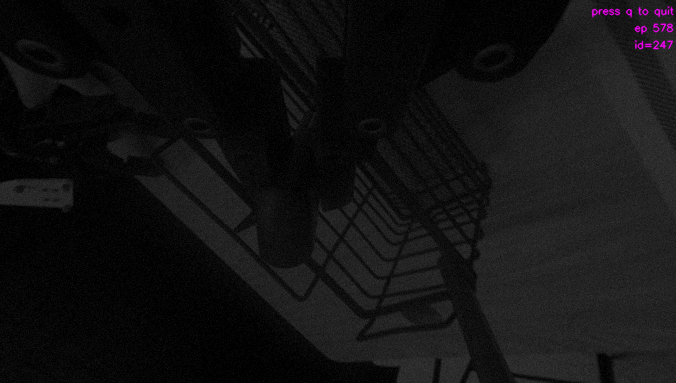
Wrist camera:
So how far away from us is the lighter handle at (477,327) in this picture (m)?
0.141 metres
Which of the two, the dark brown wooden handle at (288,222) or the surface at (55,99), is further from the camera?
the surface at (55,99)
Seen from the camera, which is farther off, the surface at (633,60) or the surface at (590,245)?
the surface at (590,245)
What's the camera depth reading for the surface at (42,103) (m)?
0.326 metres
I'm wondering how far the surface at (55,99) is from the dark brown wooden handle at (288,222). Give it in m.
0.376 metres
